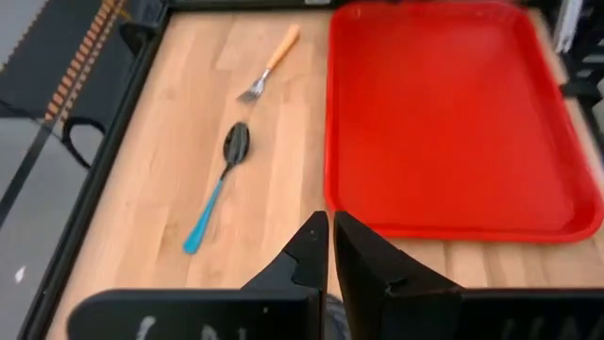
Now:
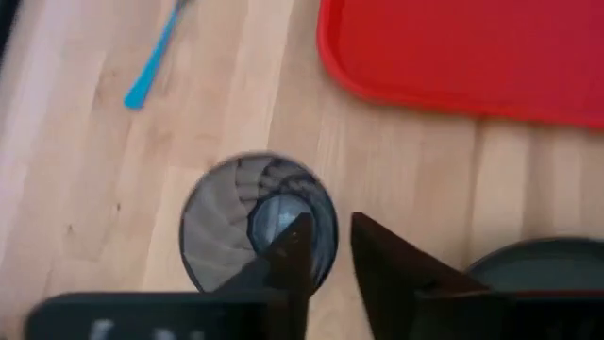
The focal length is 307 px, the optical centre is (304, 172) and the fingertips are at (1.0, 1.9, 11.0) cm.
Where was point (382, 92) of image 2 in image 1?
[374, 227]
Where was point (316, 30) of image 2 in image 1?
[322, 185]
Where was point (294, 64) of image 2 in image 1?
[309, 211]
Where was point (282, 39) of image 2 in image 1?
[298, 194]
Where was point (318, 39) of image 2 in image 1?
[324, 190]
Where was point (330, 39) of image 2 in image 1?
[331, 189]
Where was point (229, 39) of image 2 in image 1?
[260, 198]
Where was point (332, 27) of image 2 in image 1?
[333, 181]
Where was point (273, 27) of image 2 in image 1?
[290, 187]
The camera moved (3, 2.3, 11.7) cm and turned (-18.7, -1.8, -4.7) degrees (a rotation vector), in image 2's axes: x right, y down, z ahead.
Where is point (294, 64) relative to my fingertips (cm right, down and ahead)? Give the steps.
Match in image 1: (309, 211)
Lens distortion: small
With the camera's turn undone = (309, 211) rotated by (18.7, 1.8, 4.7) degrees = (320, 111)
Shift in y = 111 − 64 = 47 px
Pixels from centre = 111 − 172 = -61 px
Depth = (focal length × move down − pixels from centre × move ahead) / shift = (307 × 2.3 − (-61) × 11.7) / 47 = (706.1 − (-713.7)) / 47 = 1419.8 / 47 = 30.2 cm
Right of the camera = (x − centre x) × depth / focal length = (294 − 304) × 30.2 / 307 = -1.0 cm
Down from the camera = (y − centre y) × depth / focal length = (64 − 172) × 30.2 / 307 = -10.6 cm
Offset = (right, down, depth) − fingertips = (-1.0, -10.6, 30.2) − (1.0, 1.9, 11.0) = (-2.0, -12.5, 19.2) cm
Between the fingers? no
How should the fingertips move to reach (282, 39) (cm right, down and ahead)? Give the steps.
Match in image 1: (298, 194)
Lens distortion: small
With the camera's turn undone = (298, 194) rotated by (18.7, 1.8, 4.7) degrees = (310, 92)
Shift in y = 92 − 39 = 53 px
Pixels from centre = 92 − 172 = -80 px
Depth = (focal length × move down − pixels from centre × move ahead) / shift = (307 × 2.3 − (-80) × 11.7) / 53 = (706.1 − (-936)) / 53 = 1642.1 / 53 = 31.0 cm
Right of the camera = (x − centre x) × depth / focal length = (282 − 304) × 31.0 / 307 = -2.2 cm
Down from the camera = (y − centre y) × depth / focal length = (39 − 172) × 31.0 / 307 = -13.4 cm
Offset = (right, down, depth) − fingertips = (-2.2, -13.4, 31.0) − (1.0, 1.9, 11.0) = (-3.2, -15.3, 20.0) cm
Between the fingers? no
